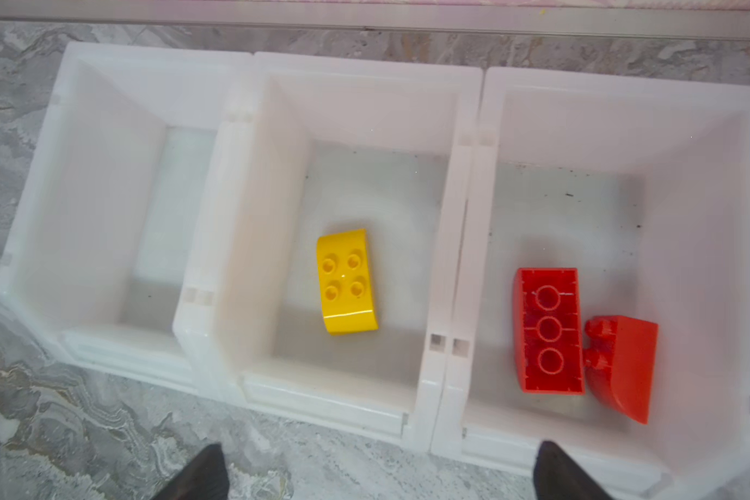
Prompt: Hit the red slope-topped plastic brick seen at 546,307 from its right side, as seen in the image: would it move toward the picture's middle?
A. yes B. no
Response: A

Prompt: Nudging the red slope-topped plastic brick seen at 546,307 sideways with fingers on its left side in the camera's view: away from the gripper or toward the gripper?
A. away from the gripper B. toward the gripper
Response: A

